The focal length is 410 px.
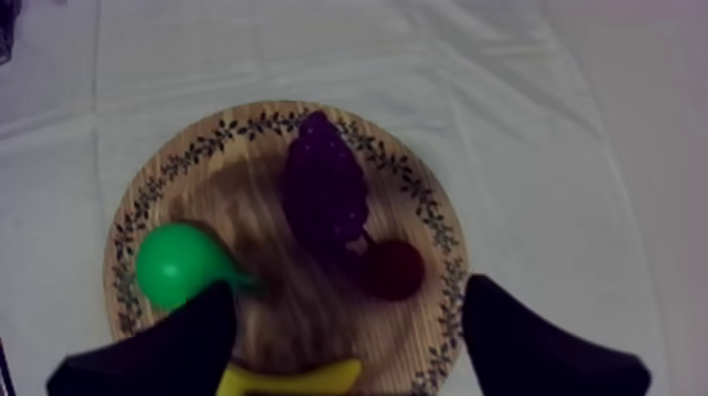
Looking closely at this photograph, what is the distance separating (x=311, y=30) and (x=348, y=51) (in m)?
0.04

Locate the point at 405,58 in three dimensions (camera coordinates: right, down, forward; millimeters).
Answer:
(38, -135, 375)

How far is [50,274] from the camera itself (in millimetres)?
276

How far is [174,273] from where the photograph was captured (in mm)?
255

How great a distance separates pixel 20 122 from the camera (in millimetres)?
293

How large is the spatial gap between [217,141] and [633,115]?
42.5cm

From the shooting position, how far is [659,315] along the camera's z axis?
377 mm

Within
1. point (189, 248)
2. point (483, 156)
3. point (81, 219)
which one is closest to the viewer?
point (189, 248)

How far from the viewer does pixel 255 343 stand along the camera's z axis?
30.3cm

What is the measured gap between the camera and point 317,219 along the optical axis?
289 mm

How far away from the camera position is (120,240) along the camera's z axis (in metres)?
0.29

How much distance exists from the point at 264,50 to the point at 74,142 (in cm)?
20.0

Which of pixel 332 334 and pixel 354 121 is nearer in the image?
pixel 332 334

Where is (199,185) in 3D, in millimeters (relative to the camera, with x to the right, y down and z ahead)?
(-136, -11, 316)

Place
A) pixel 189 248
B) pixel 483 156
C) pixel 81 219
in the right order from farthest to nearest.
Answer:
pixel 483 156 → pixel 81 219 → pixel 189 248

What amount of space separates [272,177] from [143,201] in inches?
4.39

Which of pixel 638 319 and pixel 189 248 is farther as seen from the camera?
pixel 638 319

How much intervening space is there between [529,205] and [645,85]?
7.69 inches

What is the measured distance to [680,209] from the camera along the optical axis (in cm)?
34.6

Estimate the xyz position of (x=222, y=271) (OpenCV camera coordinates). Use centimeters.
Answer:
(-10.3, 5.2, 28.0)

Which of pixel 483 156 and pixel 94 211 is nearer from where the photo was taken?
pixel 94 211

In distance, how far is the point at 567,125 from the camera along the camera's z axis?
396mm

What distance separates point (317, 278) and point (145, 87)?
0.23 metres
